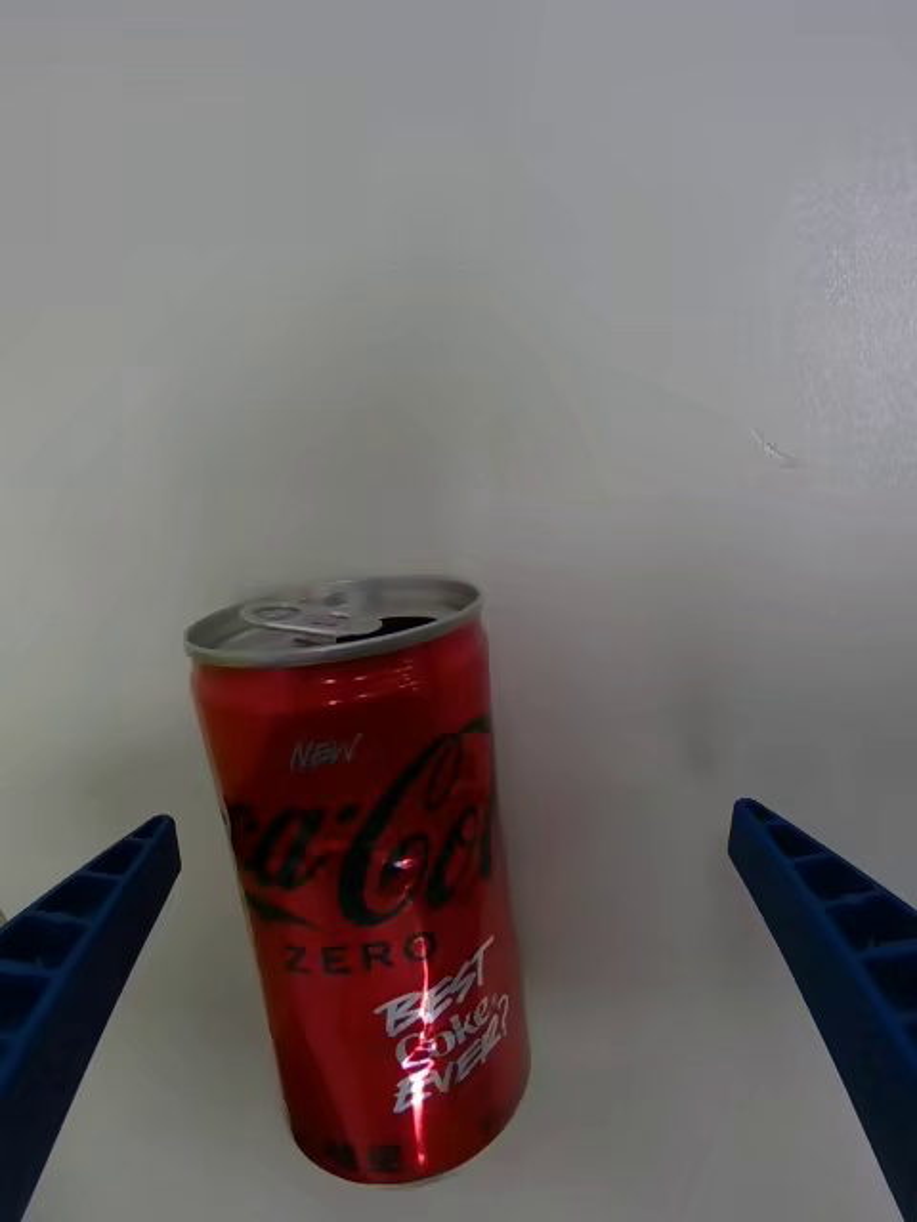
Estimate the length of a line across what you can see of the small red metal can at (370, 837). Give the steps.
True span ≈ 11.3 cm
Edges: (325, 582), (430, 1176)
Apparent span = sqrt((430 - 325)^2 + (1176 - 582)^2) = 603 px
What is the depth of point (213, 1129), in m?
0.220
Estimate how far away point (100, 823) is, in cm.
20.0
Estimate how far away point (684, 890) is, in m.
0.159
